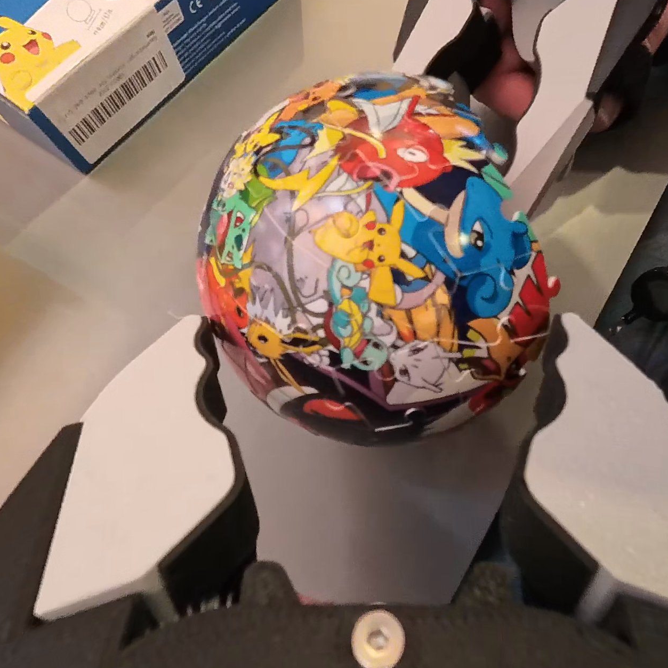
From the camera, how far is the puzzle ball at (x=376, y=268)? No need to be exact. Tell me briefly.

Around 0.10 m.

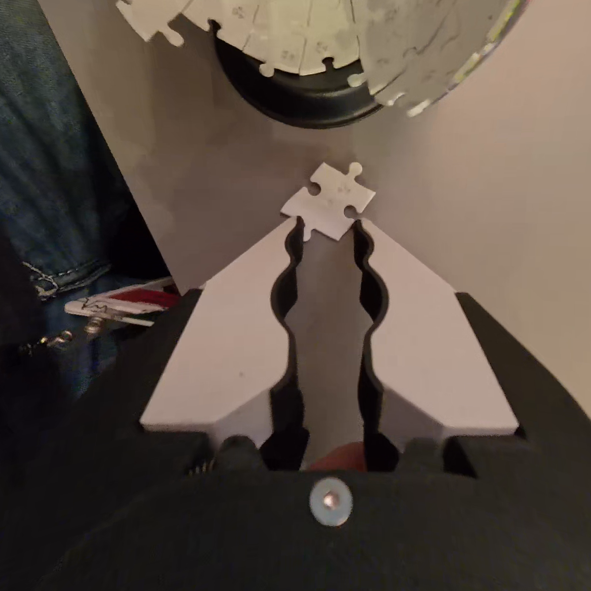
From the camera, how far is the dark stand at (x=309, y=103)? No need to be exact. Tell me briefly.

Around 0.14 m.

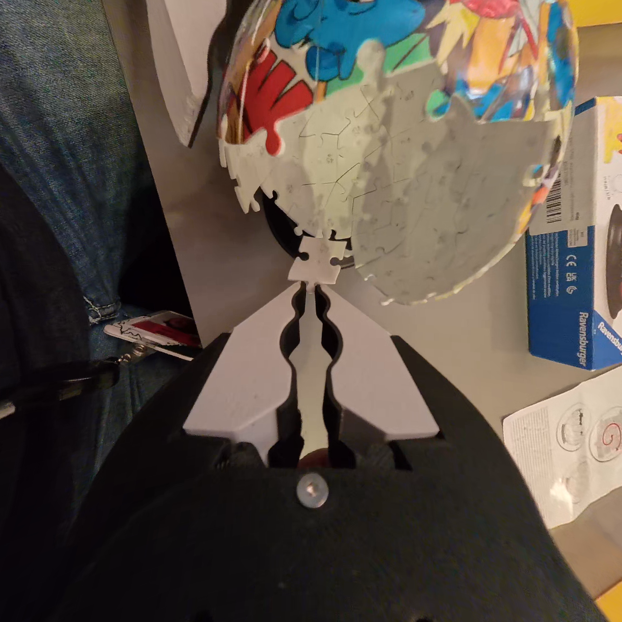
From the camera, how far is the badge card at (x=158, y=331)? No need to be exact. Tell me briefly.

Around 0.21 m.

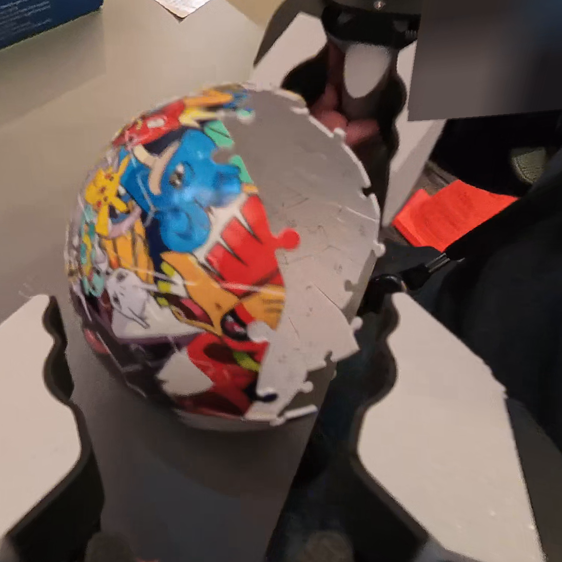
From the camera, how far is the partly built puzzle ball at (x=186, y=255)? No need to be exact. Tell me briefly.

Around 0.11 m.

